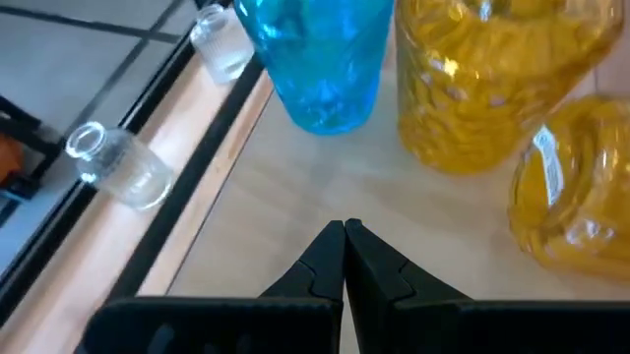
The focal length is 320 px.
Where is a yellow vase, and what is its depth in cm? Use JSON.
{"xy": [569, 203], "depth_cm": 10.4}
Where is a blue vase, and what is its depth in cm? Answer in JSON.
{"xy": [318, 37], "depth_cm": 12.8}
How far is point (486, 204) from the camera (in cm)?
15.5
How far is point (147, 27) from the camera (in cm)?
197.4
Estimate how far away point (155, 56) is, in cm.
183.1
